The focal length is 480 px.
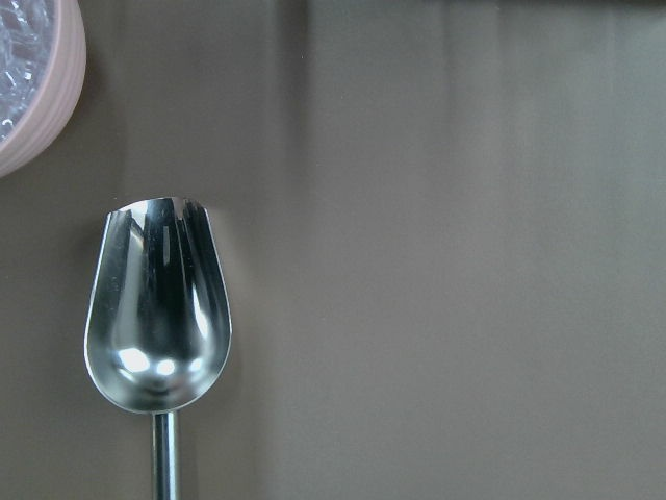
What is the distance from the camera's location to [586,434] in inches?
14.20

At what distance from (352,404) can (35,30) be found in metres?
0.325

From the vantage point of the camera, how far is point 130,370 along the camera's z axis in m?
0.323

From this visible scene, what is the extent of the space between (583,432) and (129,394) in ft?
1.073

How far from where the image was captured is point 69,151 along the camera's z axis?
356 mm

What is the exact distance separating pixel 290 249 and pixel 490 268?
0.491ft

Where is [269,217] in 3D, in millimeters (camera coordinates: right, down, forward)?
(-49, -23, 357)

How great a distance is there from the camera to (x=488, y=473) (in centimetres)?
36.0

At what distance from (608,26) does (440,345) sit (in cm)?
26.9

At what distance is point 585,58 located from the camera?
0.359m

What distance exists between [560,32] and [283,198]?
9.48 inches

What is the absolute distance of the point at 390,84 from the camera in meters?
0.357

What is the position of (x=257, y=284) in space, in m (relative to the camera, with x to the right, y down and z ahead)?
(-0.057, 0.027, 0.358)

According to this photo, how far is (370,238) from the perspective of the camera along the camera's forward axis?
0.358m

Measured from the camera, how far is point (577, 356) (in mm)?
360

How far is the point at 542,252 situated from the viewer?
0.359 meters

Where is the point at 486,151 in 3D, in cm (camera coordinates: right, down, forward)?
(11.3, -7.2, 35.8)

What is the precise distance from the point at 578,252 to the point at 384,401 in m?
0.182
